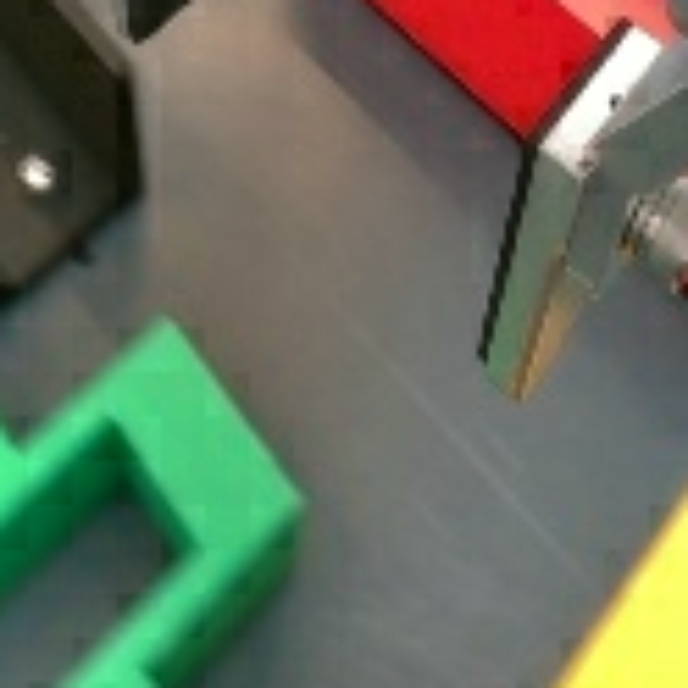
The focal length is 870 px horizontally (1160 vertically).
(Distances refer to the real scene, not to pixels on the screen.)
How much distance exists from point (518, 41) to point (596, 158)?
0.222 meters

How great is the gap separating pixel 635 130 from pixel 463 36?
0.245 meters

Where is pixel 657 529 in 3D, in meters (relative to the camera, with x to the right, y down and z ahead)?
(0.099, 0.044, 0.283)

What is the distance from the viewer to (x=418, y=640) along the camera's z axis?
260 mm

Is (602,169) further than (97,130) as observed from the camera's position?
No

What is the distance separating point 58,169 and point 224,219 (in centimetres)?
6.4

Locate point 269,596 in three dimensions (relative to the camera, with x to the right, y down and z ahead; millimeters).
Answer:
(-23, 57, 262)

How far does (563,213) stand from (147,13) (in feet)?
0.283

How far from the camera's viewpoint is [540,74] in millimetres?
324

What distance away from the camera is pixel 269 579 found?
10.08 inches

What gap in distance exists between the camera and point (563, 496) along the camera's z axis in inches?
11.21

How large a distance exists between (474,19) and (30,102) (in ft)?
0.569

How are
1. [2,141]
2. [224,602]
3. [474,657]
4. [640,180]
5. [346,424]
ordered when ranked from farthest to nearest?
[2,141] > [346,424] > [474,657] > [224,602] > [640,180]

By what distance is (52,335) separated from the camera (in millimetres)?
293

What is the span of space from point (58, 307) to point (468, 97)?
175mm

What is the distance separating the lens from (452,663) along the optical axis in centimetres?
25.9

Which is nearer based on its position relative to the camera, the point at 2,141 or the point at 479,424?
the point at 479,424

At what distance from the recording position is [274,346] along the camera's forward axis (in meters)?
0.299

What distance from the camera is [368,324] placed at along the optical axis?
306 mm

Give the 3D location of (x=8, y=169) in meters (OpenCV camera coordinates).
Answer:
(-0.126, -0.049, 0.314)

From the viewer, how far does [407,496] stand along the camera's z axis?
0.280 metres

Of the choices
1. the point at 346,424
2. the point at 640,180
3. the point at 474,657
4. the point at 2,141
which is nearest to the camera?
the point at 640,180
